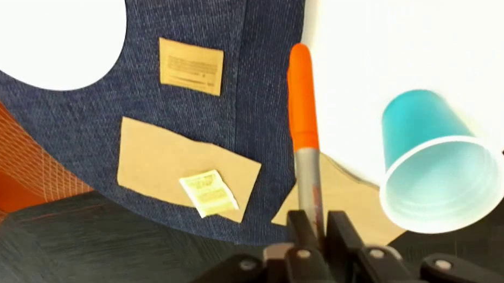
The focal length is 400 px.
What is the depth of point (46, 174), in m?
0.91
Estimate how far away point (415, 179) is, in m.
0.38
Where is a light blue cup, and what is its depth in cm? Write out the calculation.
Position in the image: (444, 188)
Endpoints: (443, 232), (447, 104)
Apparent span = sqrt((447 - 443)^2 + (232 - 104)^2) = 128 px
Actual span ≈ 11.3 cm
Depth = focal length * actual span / apparent span = 400 * 11.3 / 128 = 35.3 cm
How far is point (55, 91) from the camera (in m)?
0.44
